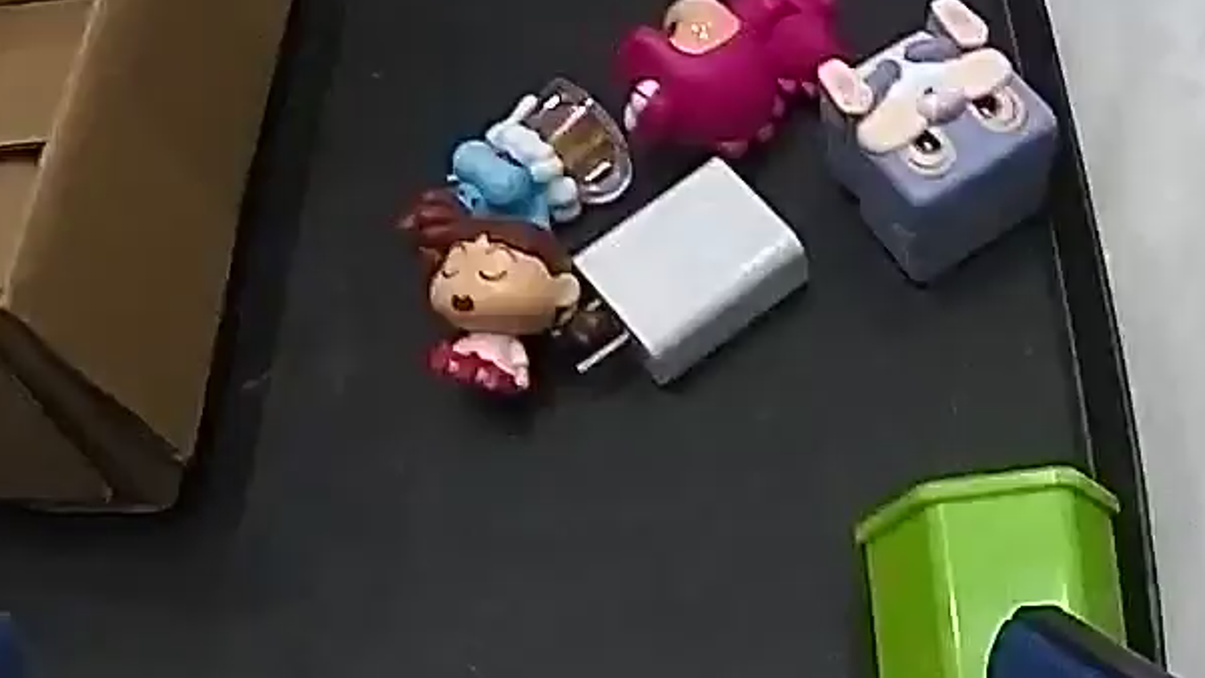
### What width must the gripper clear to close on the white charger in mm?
~47 millimeters.

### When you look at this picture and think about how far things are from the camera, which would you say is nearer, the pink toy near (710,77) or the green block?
The green block.

